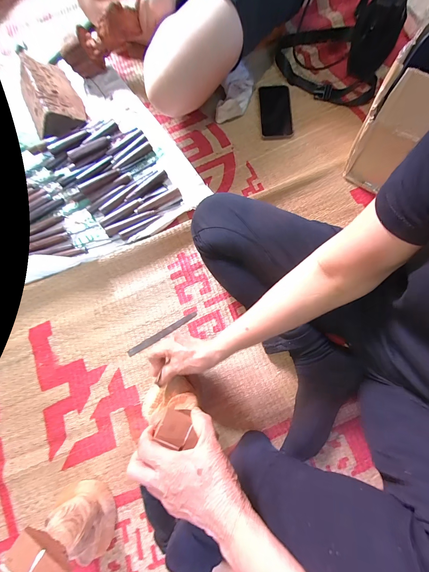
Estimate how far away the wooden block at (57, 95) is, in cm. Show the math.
Edge pixels: (24, 50), (59, 137)
Real size across the line of sight: about 22.9 cm
Size in the image = sqrt((59 - 24)^2 + (137 - 50)^2) = 94 px
Focal length: about 240 px
Distance = focal length * real size / size in the image = 240 * 22.9 / 94 = 58.5 cm
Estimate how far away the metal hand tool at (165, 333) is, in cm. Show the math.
Edge pixels: (128, 354), (196, 314)
Real size across the line of sight: about 16.8 cm
Size in the image = sqrt((196 - 128)^2 + (354 - 314)^2) = 79 px
Distance = focal length * real size / size in the image = 240 * 16.8 / 79 = 51.0 cm
